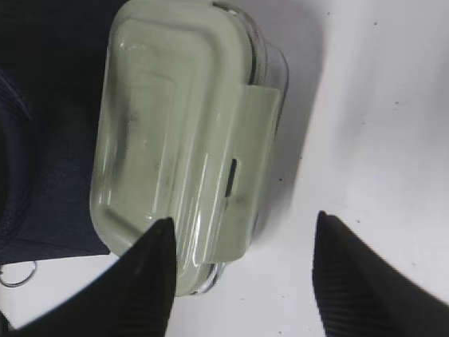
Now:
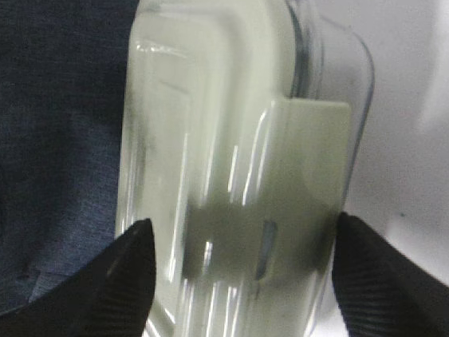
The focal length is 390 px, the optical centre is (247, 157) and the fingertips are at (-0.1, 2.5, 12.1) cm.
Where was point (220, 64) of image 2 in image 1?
[203, 62]
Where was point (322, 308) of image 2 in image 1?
[256, 228]
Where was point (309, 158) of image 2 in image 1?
[258, 122]
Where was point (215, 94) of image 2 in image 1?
[199, 82]
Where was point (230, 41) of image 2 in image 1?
[210, 48]
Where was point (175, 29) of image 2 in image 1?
[161, 34]
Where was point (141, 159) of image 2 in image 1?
[123, 128]
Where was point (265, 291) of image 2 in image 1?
[231, 204]
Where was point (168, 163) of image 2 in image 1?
[152, 130]
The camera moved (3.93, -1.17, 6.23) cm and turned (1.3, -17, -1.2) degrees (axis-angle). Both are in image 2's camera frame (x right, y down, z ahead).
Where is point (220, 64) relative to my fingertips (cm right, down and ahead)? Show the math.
Same point in image 1: (203, 62)
Lens distortion: small
Corrected for the turn = (203, 62) rotated by (-1.3, 17, 1.2) degrees = (322, 71)
Parallax in x = 322 - 220 = 102 px
Pixels from centre = 322 - 247 = 75 px
Depth = (focal length · move right - pixels from centre · move ahead) / parallax = (390 · 3.93 - 75 · 6.23) / 102 = (1532.7 - 467.25) / 102 = 1065.45 / 102 = 10.4 cm
Right of the camera = (x - centre x) · depth / focal length = (220 - 247) · 10.4 / 390 = -0.7 cm
Down from the camera = (y - centre y) · depth / focal length = (64 - 157) · 10.4 / 390 = -2.5 cm
From the fingertips = (right, down, depth) - fingertips = (-0.7, -2.5, 10.4) - (-0.1, 2.5, 12.1) = (-0.6, -5.0, -1.7) cm
Between the fingers? no
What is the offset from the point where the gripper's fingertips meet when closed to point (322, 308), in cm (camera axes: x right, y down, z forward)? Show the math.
Same point in image 1: (256, 228)
Lens distortion: small
Corrected for the turn = (256, 228) rotated by (-1.3, 17, 1.2) degrees = (375, 243)
Parallax in y = 243 - 308 = -65 px
Pixels from centre = 243 - 157 = 86 px
Depth = (focal length · move down - pixels from centre · move ahead) / parallax = (390 · (-1.17) - 86 · 6.23) / (-65) = (-456.3 - 535.78) / (-65) = -992.08 / (-65) = 15.3 cm
Right of the camera = (x - centre x) · depth / focal length = (322 - 247) · 15.3 / 390 = 2.9 cm
Down from the camera = (y - centre y) · depth / focal length = (308 - 157) · 15.3 / 390 = 5.9 cm
From the fingertips = (right, down, depth) - fingertips = (2.9, 5.9, 15.3) - (-0.1, 2.5, 12.1) = (3.0, 3.4, 3.2) cm
Between the fingers? no
